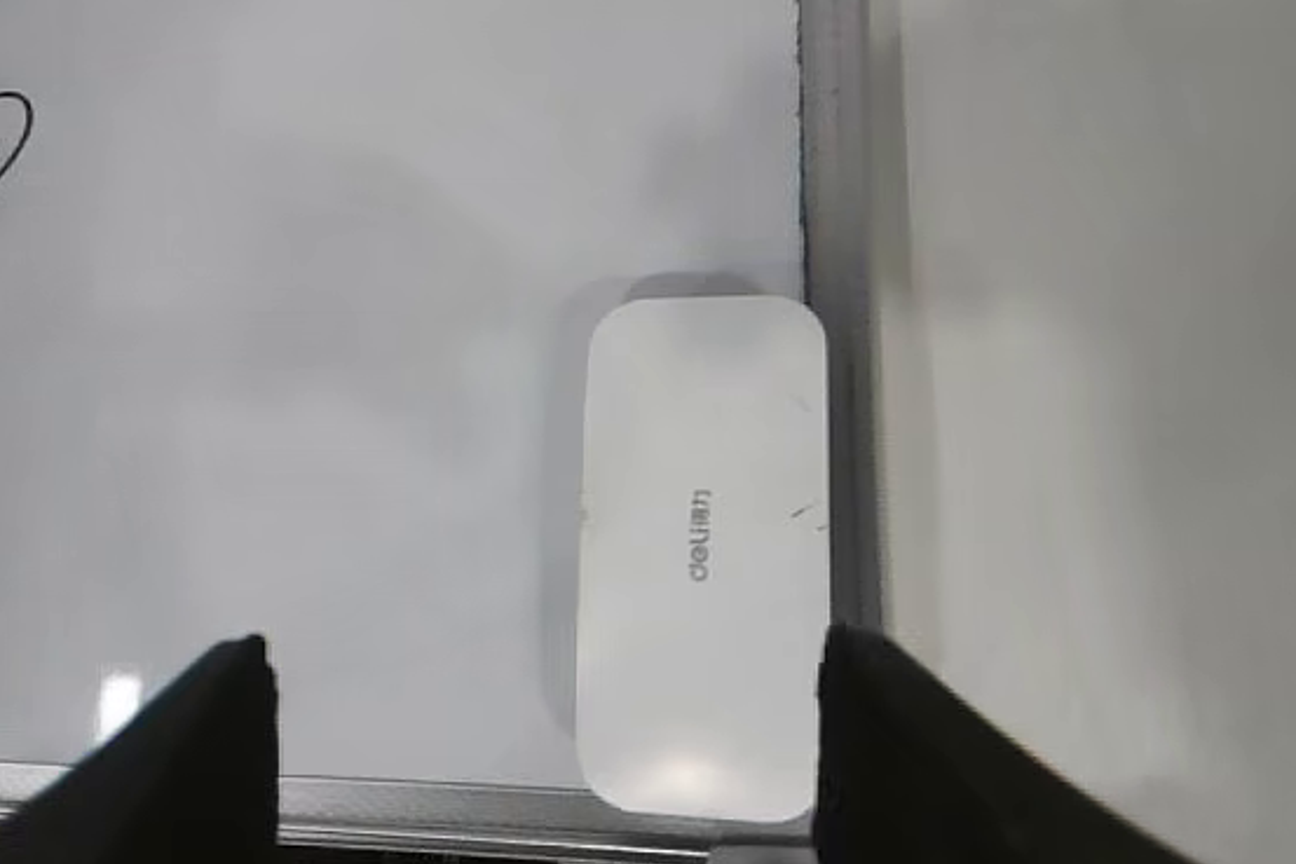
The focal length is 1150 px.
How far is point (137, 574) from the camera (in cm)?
35.5
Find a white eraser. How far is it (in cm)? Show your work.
Pixel: (704, 600)
Opposite edges: (703, 298), (703, 815)
Span in pixels = 815 - 298 = 517 px
Physical span: about 13.2 cm
Depth = focal length * physical span / span in pixels = 1150 * 13.2 / 517 = 29.4 cm
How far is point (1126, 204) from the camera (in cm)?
32.0
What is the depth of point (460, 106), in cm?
36.5
